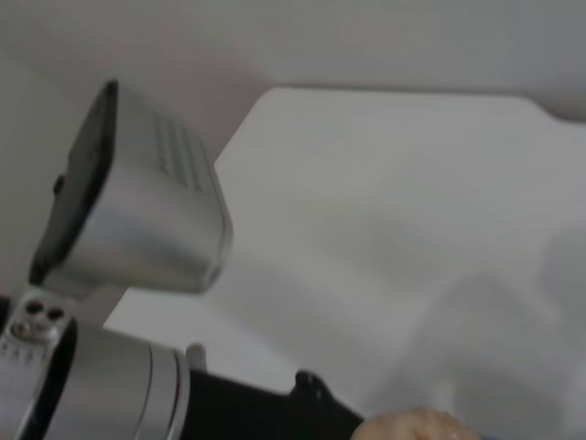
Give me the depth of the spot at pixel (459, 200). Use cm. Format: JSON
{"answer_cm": 47.0}
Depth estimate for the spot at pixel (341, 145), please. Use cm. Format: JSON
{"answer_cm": 60.9}
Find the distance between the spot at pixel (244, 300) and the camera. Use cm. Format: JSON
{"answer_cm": 56.2}
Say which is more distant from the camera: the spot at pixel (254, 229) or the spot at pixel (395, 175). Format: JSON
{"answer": "spot at pixel (254, 229)"}
